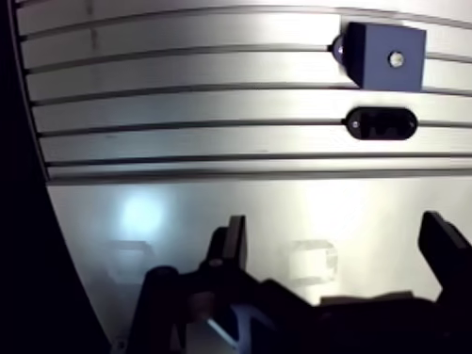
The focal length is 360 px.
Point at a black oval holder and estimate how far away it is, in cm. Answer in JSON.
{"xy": [382, 122], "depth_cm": 47.0}
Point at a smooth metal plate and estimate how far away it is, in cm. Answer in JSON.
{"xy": [204, 207], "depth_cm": 51.9}
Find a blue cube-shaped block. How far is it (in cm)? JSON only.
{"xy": [384, 57], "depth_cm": 37.0}
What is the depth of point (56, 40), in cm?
39.9
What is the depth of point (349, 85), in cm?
46.0
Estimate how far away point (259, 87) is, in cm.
45.7
